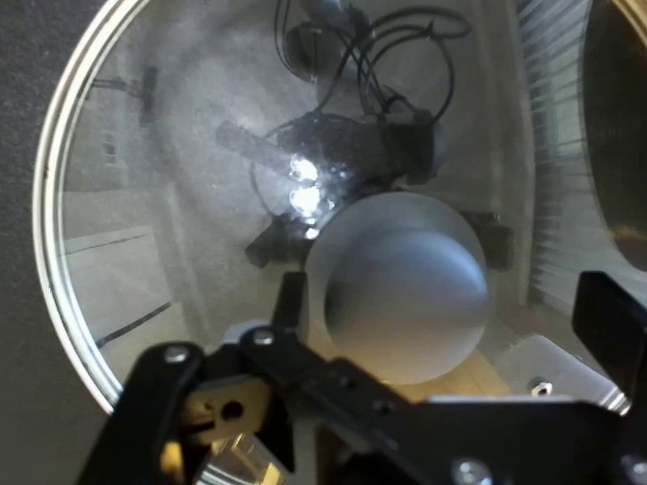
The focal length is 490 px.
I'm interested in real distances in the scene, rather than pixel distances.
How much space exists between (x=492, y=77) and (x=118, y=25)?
13.3 centimetres

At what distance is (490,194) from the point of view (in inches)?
7.77

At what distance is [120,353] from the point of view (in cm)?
21.3

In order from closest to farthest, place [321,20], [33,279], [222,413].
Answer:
[222,413] < [321,20] < [33,279]

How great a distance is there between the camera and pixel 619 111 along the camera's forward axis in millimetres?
186

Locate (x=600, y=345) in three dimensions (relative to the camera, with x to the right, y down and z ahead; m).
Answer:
(0.081, 0.030, 0.140)

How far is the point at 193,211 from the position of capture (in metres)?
0.20

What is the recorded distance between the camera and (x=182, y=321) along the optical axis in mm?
212

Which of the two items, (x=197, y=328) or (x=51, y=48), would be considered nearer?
(x=51, y=48)

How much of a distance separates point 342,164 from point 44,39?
0.379 feet

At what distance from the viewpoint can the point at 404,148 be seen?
191 millimetres

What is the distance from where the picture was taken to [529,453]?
0.266 feet

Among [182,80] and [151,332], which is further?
[151,332]

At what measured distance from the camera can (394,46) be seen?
180mm

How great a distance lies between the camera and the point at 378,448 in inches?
2.98

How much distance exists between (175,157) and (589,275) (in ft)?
0.50

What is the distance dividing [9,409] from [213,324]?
10.5 cm

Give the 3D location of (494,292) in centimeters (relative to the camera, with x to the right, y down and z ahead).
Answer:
(7.5, 2.2, 21.2)

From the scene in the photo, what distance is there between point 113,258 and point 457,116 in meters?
0.15

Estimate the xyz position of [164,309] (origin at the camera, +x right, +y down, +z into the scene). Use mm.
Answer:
(-66, 28, 210)

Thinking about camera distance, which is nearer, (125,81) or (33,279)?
(125,81)

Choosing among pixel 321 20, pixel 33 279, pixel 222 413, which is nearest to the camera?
pixel 222 413
